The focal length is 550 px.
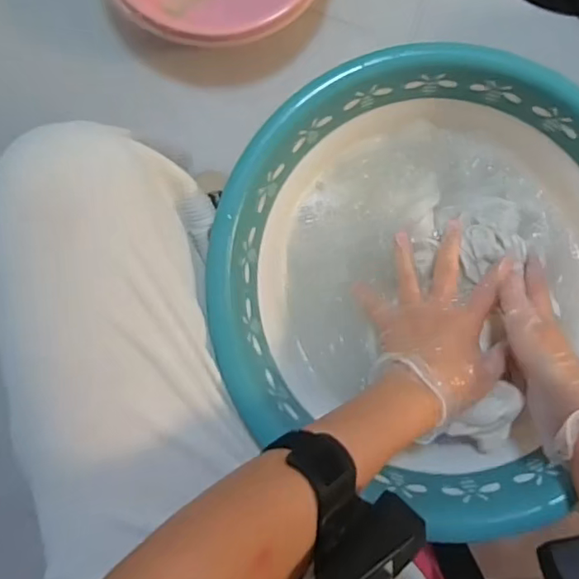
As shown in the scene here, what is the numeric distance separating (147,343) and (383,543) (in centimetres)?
19.0

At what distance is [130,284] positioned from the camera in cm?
37.4

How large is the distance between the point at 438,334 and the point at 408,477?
11.4cm

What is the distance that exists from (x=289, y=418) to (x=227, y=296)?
0.104m

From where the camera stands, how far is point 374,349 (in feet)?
1.632

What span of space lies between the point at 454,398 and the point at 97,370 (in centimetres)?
24.8

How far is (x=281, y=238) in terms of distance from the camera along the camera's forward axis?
1.673 ft

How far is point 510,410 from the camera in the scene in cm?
42.7

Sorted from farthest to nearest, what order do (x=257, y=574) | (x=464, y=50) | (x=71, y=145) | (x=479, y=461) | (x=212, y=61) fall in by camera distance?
(x=212, y=61)
(x=479, y=461)
(x=464, y=50)
(x=71, y=145)
(x=257, y=574)

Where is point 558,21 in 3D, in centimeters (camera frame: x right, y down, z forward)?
(41.1, -41.0, 73.2)

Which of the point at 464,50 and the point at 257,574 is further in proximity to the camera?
the point at 464,50

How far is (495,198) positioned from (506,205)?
0.012 metres

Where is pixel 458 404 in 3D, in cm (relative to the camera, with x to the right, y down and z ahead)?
(13.1, 8.4, 41.9)

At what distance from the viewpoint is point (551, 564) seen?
338 mm

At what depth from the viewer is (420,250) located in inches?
19.69

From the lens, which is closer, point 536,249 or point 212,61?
point 536,249

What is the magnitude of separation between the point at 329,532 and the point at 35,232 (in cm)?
25.1

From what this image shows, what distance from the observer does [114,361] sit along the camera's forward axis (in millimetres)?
384

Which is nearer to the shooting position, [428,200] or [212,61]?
[428,200]

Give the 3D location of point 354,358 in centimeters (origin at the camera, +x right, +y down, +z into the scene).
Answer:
(6.2, 5.8, 50.3)

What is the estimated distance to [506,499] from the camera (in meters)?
0.417

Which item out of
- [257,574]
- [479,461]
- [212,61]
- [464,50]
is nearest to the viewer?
[257,574]

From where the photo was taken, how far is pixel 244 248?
43.5 cm
